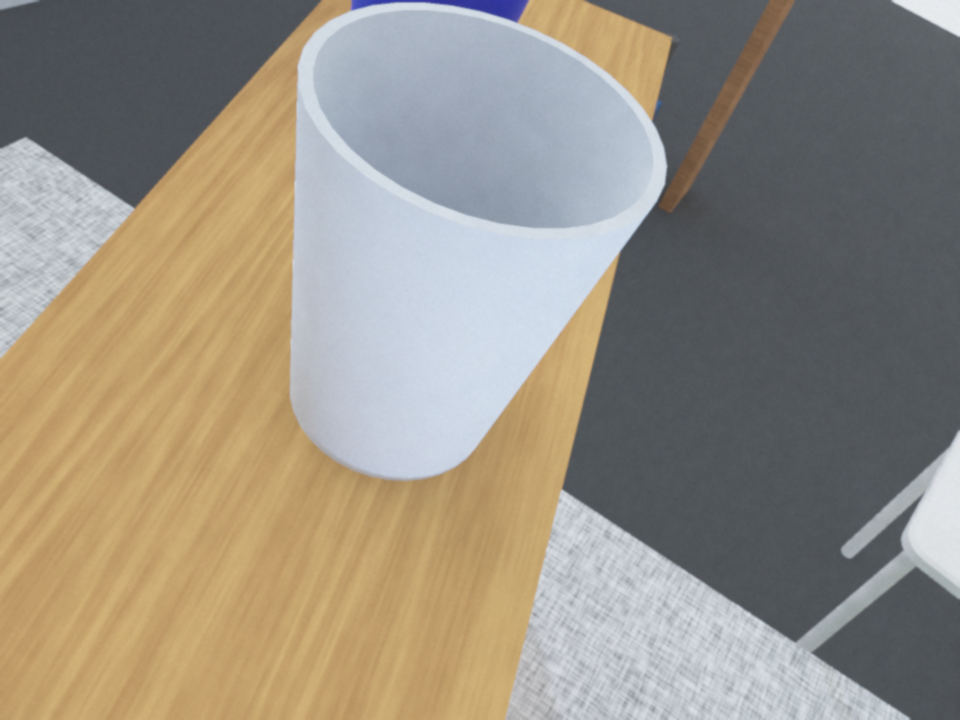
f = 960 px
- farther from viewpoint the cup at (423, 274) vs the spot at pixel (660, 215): the spot at pixel (660, 215)
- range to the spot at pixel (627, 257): 2.52 m
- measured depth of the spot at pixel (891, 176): 3.23 m
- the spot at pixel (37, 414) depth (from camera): 0.24 m
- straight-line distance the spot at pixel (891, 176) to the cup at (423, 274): 3.39 m
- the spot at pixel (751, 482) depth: 2.11 m
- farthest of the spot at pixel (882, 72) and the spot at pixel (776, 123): the spot at pixel (882, 72)
